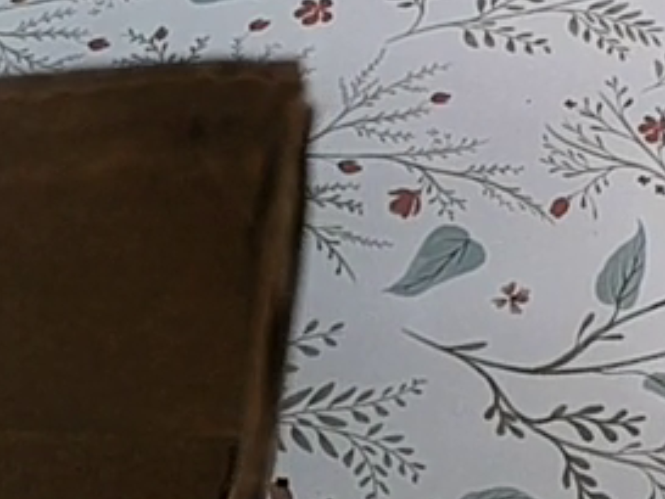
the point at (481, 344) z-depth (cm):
25.1
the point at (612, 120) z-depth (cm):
28.8
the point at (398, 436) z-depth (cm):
24.0
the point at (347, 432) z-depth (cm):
24.2
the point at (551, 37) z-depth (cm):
31.0
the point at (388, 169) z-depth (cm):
28.7
